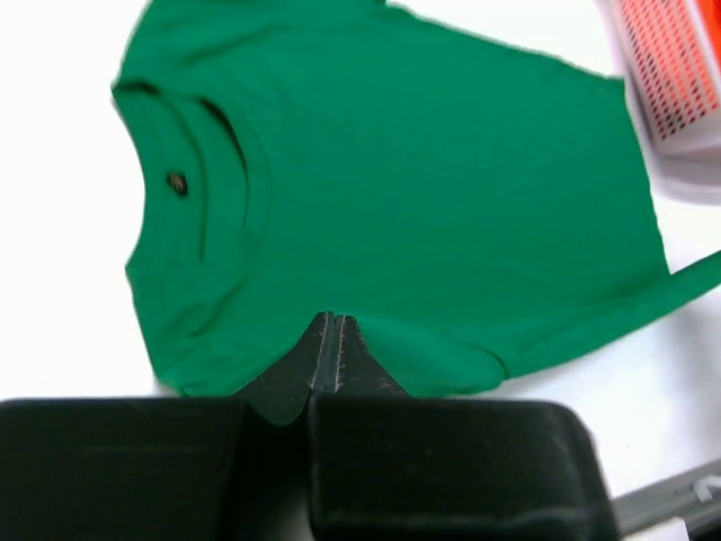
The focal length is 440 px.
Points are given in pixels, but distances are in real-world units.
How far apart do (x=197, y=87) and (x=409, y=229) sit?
0.674 feet

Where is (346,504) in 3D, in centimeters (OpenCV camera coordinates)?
(0.0, 1.6, 3.0)

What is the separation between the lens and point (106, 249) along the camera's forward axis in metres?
0.285

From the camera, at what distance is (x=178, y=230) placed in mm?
305

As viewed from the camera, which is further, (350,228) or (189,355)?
(350,228)

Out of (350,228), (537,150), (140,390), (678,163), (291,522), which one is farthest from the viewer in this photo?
(678,163)

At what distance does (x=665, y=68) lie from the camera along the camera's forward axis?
0.585 metres

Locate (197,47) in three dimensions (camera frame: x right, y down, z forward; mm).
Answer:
(-122, -179, 346)

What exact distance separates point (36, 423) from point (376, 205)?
35.8 centimetres

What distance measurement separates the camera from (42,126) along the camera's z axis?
28.8 cm

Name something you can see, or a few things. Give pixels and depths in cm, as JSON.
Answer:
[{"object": "white lattice basket", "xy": [676, 68], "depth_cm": 57.1}]

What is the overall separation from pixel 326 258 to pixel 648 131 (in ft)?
1.765

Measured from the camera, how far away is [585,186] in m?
0.514

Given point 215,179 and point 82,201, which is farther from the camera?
point 215,179

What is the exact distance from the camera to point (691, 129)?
0.556 m

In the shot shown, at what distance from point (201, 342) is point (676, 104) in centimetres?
65.1

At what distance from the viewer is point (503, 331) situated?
0.406 metres

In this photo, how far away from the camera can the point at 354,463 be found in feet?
0.103
